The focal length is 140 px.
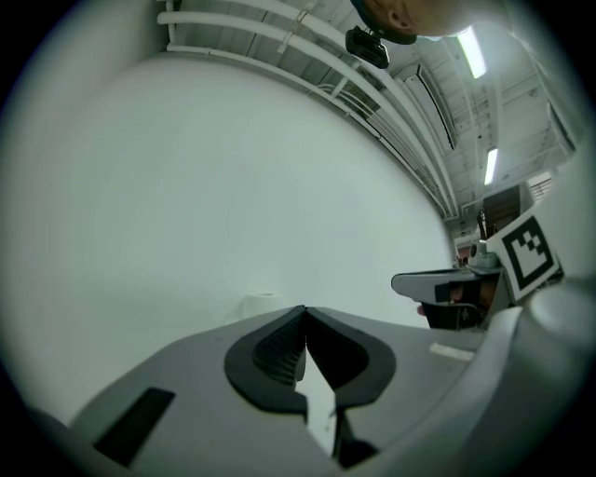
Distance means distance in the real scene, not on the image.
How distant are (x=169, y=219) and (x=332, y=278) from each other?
492 millimetres

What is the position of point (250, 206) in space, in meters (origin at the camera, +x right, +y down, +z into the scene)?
(-0.132, -0.087, 0.371)

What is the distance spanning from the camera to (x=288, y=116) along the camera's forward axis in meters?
0.576

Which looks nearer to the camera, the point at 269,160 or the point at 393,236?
the point at 269,160

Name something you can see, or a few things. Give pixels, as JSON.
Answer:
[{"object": "roll", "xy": [264, 302]}]

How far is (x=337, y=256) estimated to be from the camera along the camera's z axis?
1.584ft

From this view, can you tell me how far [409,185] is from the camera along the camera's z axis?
1355 mm

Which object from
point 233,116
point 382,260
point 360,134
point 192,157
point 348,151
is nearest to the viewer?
point 192,157

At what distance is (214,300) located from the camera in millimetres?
275

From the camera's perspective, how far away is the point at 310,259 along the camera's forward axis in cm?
42.4

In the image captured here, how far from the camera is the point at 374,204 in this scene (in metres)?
0.734

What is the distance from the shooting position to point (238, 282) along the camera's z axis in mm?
311

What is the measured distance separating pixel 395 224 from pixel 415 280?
879mm

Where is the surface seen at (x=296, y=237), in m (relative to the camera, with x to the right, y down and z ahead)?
(-0.007, -0.002, 0.418)

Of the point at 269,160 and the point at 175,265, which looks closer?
the point at 175,265

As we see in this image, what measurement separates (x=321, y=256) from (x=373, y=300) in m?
0.338

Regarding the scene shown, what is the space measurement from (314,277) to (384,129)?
5.277ft

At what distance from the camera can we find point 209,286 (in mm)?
276
